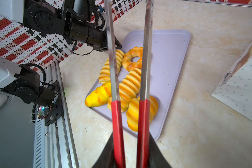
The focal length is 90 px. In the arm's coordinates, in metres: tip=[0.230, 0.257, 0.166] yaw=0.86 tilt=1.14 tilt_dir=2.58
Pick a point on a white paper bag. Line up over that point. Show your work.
White paper bag: pixel (241, 87)
Spot straight below the gripper: (129, 135)
Offset right in the picture ~ 0.173 m
Offset up in the picture ~ 0.071 m
Picture right, in the arm's axes = (cos(yaw), sin(yaw)) = (cos(0.86), sin(0.86)) = (0.652, 0.758)
Picture up, in the arm's axes = (-sin(yaw), cos(yaw)) = (-0.758, 0.652)
Move = offset right * picture right + offset up * picture up = 0.173 * (0.652, 0.758) + 0.071 * (-0.758, 0.652) = (0.059, 0.177) m
Goal = tip + move = (0.230, 0.257) + (0.059, 0.177) = (0.289, 0.434) m
Length of the move = sqrt(0.059**2 + 0.177**2) = 0.187 m
Lined up before the move (within 0.02 m)? 0.187 >= 0.02, so no
